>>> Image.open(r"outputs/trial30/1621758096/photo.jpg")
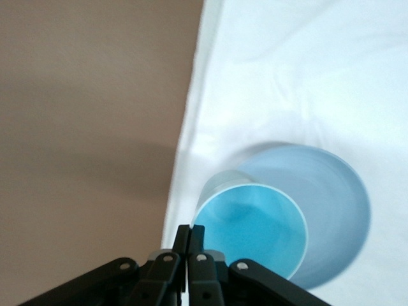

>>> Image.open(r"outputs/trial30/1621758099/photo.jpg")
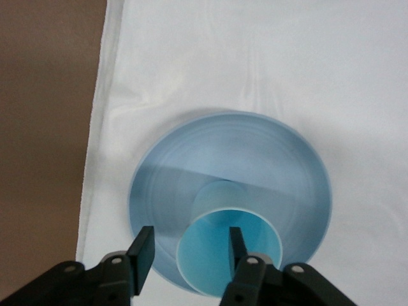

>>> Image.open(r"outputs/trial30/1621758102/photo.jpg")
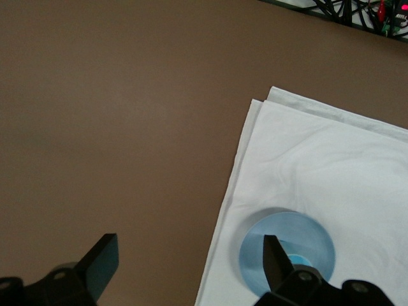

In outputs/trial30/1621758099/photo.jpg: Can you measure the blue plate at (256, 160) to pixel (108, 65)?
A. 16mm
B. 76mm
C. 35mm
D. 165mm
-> D
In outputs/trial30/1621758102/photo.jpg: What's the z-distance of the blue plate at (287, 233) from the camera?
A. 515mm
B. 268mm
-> A
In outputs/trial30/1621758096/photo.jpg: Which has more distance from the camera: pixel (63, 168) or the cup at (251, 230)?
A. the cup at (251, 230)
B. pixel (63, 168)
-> B
